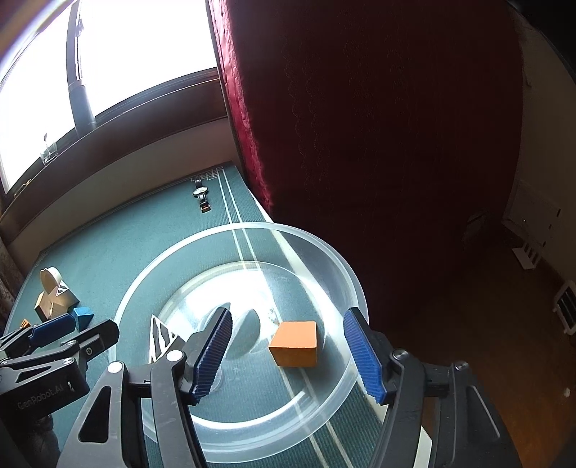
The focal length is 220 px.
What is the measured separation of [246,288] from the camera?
219 millimetres

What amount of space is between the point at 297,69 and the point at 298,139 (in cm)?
11.5

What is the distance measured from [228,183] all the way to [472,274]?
3.934 feet

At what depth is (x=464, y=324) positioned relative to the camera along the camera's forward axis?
27.70 inches

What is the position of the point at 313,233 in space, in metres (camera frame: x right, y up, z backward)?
(0.046, 0.036, -0.415)

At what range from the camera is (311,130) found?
0.31m

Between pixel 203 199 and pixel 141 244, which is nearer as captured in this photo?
pixel 141 244

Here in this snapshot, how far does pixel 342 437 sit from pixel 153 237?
370mm

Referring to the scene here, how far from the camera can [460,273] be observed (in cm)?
88.4

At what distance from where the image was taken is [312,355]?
0.439 feet

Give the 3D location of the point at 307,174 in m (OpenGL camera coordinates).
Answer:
(0.030, 0.129, -0.349)

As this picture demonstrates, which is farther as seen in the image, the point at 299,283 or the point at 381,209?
the point at 381,209

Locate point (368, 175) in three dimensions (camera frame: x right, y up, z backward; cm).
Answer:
(14.7, 14.5, -37.9)

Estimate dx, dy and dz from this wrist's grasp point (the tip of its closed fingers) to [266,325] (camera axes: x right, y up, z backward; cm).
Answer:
(-2.0, -2.6, -5.7)

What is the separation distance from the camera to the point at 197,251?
24.1cm

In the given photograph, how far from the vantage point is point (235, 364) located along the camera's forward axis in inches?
6.29

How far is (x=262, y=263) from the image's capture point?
24.4cm

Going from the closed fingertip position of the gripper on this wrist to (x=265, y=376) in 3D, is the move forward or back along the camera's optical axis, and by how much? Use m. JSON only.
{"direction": "forward", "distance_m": 0.022}

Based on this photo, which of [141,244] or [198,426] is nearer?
[198,426]

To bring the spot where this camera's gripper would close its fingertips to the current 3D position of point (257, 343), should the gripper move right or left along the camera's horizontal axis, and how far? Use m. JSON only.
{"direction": "left", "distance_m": 0.028}

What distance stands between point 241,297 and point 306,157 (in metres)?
0.24

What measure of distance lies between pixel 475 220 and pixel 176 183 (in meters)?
1.05

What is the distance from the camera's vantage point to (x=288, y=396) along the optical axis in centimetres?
13.8

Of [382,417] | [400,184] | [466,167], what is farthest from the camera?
[466,167]

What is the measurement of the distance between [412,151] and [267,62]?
0.33 m

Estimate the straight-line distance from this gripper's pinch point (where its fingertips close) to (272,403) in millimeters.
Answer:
74

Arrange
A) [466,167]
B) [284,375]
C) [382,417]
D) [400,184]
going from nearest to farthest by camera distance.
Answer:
[382,417] < [284,375] < [400,184] < [466,167]
